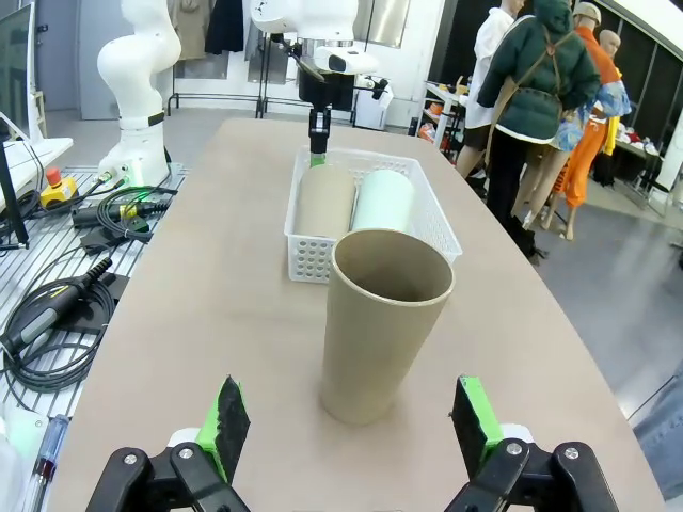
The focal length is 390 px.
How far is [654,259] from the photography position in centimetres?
274.6

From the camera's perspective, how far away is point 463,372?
397 millimetres

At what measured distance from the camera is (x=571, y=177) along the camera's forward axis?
2.45 m

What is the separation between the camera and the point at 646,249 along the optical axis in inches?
113.55

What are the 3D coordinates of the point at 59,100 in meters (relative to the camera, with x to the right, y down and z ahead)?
(-3.522, -2.100, 3.572)

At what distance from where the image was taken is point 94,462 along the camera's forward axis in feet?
0.81

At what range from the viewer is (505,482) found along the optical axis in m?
0.08

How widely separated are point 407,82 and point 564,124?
242.5 centimetres

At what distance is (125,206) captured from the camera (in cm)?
76.2

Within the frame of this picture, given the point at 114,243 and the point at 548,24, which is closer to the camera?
the point at 114,243

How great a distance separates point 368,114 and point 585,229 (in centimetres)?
243.1

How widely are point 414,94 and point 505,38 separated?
2.56m

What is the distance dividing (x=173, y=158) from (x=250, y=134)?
2161mm

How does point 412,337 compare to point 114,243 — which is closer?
point 412,337

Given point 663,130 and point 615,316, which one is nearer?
point 615,316

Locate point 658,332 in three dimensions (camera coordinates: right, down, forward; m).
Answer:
(2.055, 0.407, 1.902)

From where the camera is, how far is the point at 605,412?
364mm
